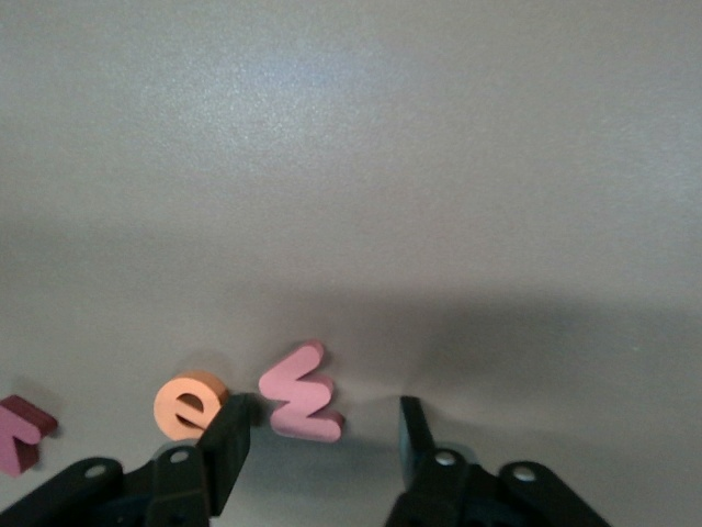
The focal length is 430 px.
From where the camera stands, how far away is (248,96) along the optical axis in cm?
14.5

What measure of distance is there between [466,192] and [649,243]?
0.063 meters

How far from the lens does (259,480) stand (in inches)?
6.39

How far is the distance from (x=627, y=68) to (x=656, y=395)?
11.1cm

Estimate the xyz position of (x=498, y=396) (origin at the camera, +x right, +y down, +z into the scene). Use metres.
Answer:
(0.052, 0.047, 0.151)

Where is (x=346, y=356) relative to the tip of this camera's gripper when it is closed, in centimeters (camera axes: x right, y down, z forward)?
(0.8, -2.7, -1.0)

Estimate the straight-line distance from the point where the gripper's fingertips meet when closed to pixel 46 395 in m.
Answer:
0.110

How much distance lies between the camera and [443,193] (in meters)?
0.144

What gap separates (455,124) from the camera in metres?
0.141

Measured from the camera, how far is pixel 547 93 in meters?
0.138

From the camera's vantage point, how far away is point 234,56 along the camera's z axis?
0.144 m

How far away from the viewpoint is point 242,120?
14.7 cm

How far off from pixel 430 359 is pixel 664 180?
98mm

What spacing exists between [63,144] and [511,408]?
0.188 m

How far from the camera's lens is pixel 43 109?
0.497ft

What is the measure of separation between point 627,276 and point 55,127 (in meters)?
0.208

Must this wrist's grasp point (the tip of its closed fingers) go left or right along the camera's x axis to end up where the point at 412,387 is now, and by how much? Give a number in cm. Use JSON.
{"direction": "right", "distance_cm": 3.2}

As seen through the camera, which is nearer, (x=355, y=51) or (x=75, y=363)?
(x=355, y=51)

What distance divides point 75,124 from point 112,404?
105mm

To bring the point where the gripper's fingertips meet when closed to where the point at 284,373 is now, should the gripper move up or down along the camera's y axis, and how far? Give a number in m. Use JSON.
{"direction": "up", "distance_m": 0.022}

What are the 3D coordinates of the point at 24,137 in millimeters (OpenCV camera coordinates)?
(-120, -46, 153)

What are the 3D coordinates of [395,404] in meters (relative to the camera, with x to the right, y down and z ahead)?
(0.015, 0.051, 0.154)

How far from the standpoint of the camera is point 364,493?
15.9 centimetres
